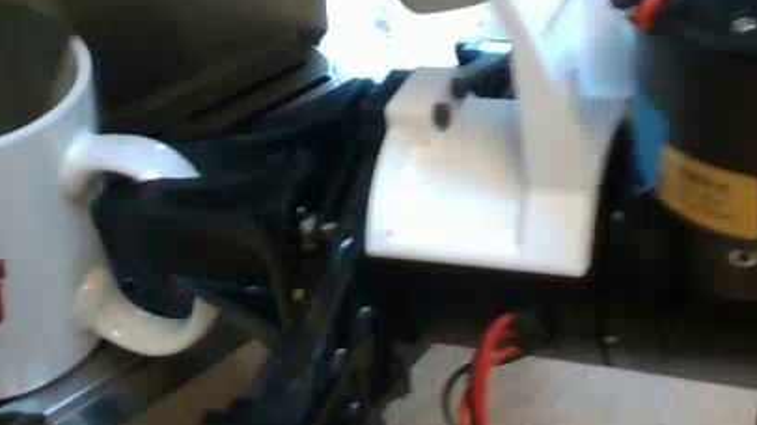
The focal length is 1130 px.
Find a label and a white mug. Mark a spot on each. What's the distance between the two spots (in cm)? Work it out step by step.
Label: pixel (722, 200), depth: about 21.0 cm
White mug: pixel (30, 297), depth: about 32.8 cm
Difference in the image plane: about 16.5 cm
Depth difference = 32.8 - 21.0 = 11.8 cm
Distance = sqrt(difference in the image plane^2 + depth difference^2) = sqrt(16.5^2 + 11.8^2) = 20.3 cm
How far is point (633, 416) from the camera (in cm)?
43.7
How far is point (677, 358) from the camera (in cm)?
24.9
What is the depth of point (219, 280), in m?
0.293
